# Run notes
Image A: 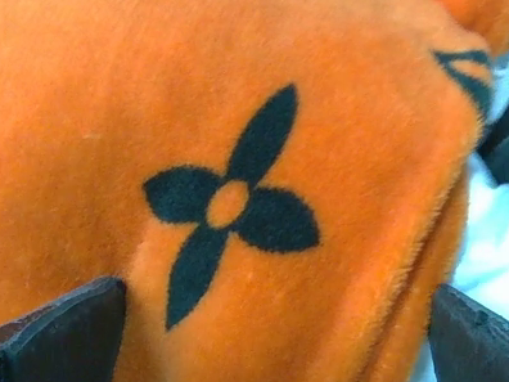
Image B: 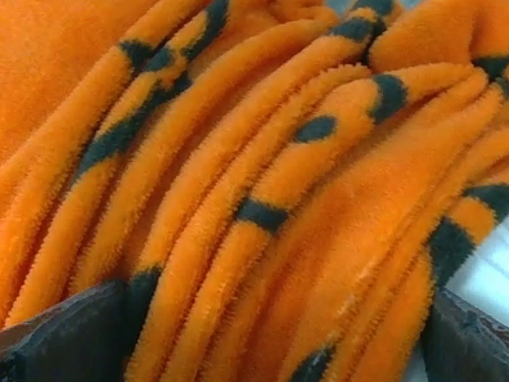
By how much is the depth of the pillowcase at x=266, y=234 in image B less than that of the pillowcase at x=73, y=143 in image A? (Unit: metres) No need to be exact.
0.02 m

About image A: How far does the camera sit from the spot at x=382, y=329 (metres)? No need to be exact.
around 0.14 m

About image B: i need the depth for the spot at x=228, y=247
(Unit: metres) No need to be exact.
around 0.13 m

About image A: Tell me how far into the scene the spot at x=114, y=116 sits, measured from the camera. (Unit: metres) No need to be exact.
around 0.15 m

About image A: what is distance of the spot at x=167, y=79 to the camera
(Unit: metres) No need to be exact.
around 0.15 m

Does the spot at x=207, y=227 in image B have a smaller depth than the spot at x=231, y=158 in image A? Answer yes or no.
yes

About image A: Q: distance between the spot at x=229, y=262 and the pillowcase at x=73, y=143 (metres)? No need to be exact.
around 0.05 m

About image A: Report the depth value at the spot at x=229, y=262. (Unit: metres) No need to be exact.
around 0.14 m

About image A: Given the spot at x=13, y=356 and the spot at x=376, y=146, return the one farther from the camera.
the spot at x=376, y=146

